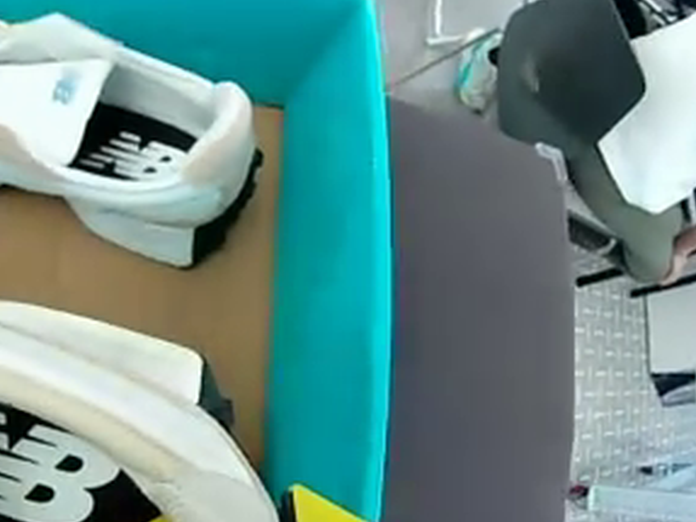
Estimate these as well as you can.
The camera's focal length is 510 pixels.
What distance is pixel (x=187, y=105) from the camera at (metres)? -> 0.265
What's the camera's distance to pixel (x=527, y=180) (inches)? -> 19.7
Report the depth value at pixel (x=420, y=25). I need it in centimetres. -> 164.6
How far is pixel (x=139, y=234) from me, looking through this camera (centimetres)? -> 28.4
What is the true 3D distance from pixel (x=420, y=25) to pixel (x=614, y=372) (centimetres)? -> 142.2
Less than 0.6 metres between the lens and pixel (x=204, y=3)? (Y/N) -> Y
